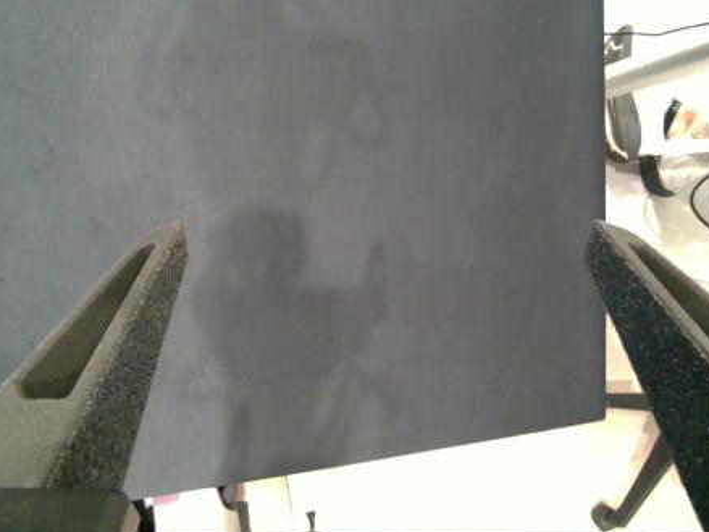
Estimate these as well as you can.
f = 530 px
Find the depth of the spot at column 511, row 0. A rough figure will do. 0.37 meters
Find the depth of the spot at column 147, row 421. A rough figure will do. 0.35 meters
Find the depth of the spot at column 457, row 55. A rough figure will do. 0.37 meters
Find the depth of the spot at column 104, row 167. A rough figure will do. 0.33 meters
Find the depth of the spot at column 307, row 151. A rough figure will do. 0.35 meters
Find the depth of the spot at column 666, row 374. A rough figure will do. 0.10 meters
